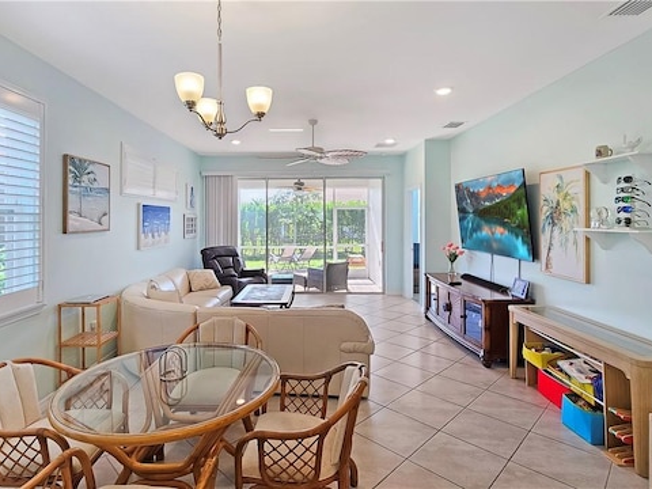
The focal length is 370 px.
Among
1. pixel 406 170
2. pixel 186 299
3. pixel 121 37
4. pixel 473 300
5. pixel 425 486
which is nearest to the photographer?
pixel 425 486

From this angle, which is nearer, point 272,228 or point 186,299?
point 186,299

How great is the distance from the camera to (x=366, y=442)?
257 cm

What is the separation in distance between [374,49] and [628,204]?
2.14m

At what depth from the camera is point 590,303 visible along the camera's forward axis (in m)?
3.28

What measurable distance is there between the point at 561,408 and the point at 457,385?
805 millimetres

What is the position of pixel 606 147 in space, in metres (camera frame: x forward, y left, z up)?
(2.96, -2.12, 0.74)

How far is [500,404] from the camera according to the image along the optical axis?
3.19 metres

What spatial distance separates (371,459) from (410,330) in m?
3.02

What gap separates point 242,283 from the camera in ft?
20.9

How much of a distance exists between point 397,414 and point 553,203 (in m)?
2.48

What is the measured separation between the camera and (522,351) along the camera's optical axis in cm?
374

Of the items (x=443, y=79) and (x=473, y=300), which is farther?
(x=473, y=300)

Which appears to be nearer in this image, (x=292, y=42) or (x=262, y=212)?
(x=292, y=42)

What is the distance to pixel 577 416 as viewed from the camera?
2.74 m

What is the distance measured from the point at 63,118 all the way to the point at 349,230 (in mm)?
5507

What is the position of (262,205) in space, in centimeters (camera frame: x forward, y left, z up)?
(769, 134, 81)

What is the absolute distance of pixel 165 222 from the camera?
5.61 meters

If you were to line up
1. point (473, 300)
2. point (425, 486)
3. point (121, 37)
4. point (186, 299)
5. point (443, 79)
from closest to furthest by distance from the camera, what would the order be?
point (425, 486) < point (121, 37) < point (443, 79) < point (473, 300) < point (186, 299)

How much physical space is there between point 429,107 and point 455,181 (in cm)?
188

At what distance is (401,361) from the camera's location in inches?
161

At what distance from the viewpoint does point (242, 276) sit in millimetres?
6815

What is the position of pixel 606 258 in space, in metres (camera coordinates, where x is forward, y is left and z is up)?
(3.10, -2.21, -0.11)
